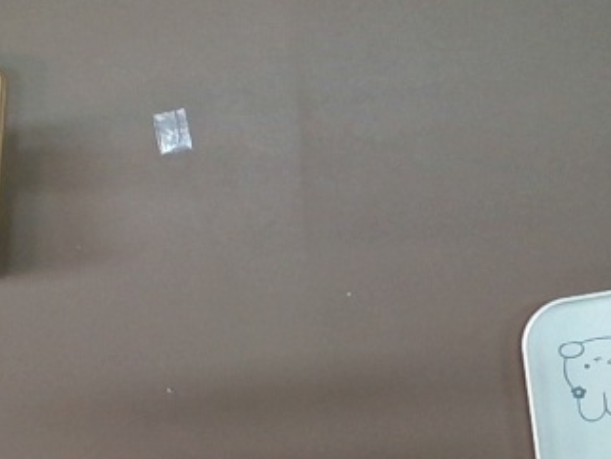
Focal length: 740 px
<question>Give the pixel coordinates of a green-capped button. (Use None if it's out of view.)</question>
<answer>None</answer>
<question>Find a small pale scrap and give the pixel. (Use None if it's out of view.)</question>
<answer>(173,133)</answer>
